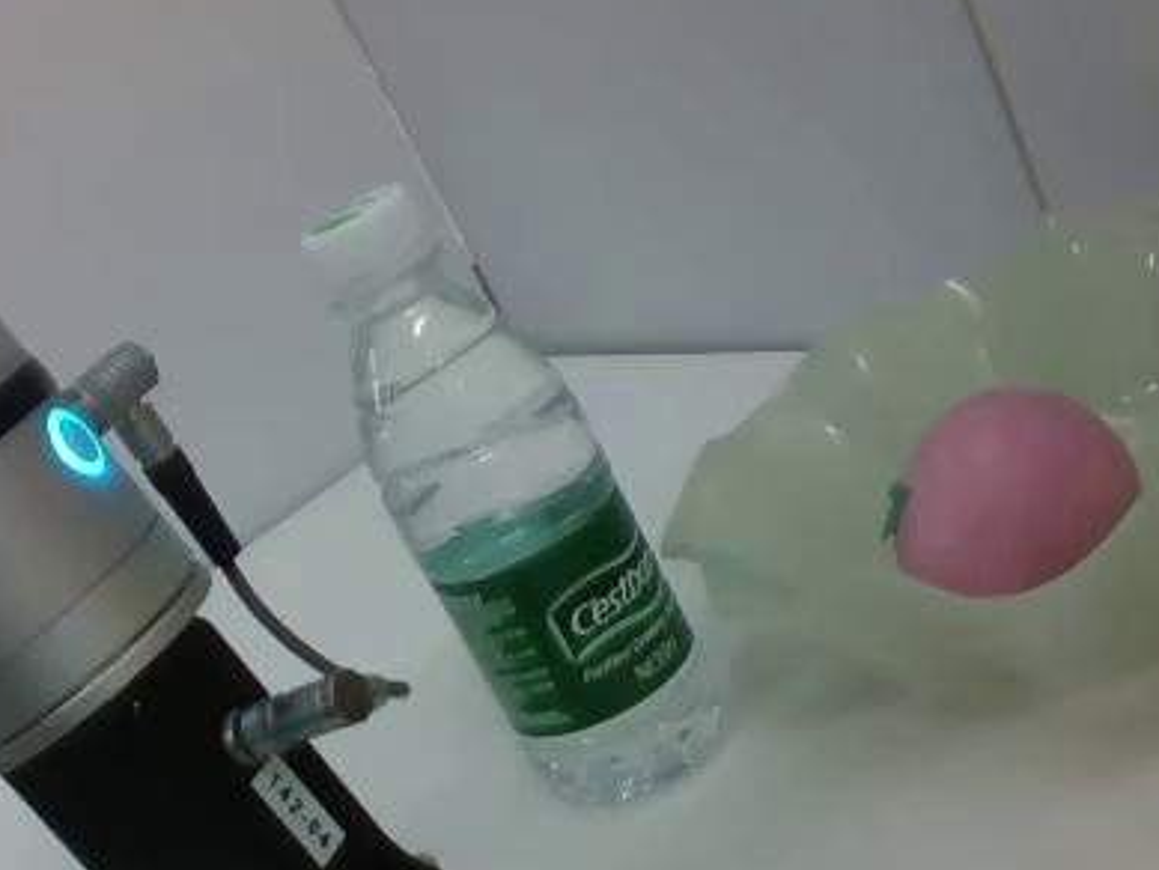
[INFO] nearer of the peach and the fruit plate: peach
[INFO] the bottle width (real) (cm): 5.9
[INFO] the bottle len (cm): 18.1
